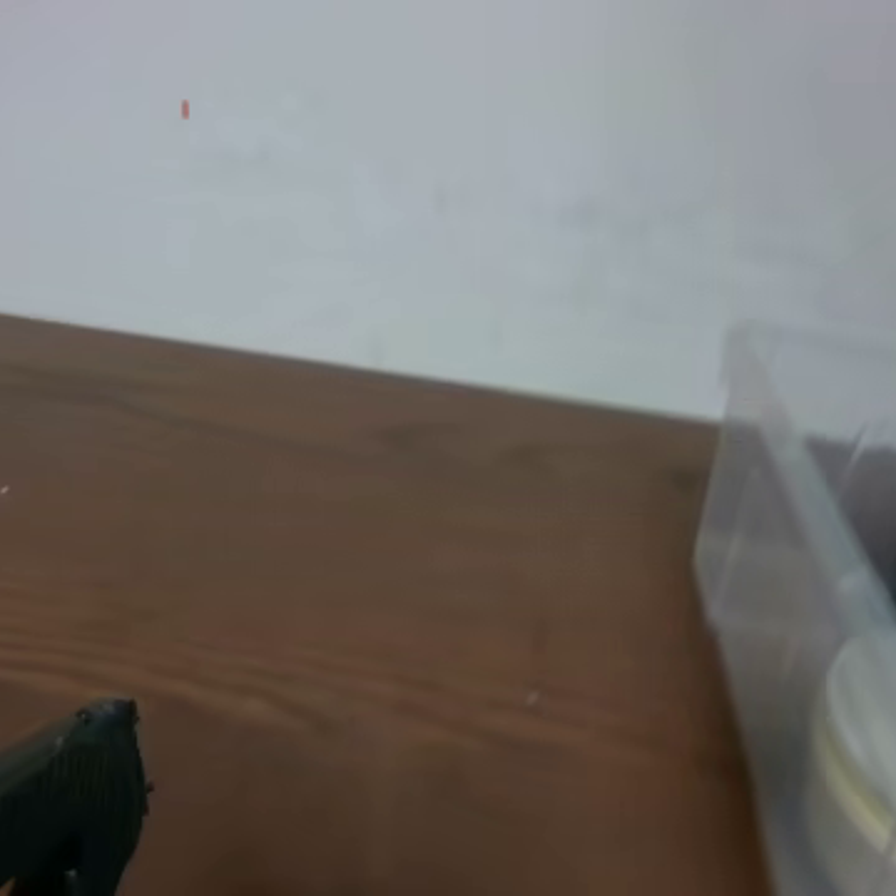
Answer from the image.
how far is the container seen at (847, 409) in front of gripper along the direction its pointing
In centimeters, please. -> 32.8 cm
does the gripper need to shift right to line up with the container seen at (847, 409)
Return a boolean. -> true
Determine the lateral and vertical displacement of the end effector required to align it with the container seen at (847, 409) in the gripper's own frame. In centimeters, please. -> right 17.9 cm, then down 9.9 cm
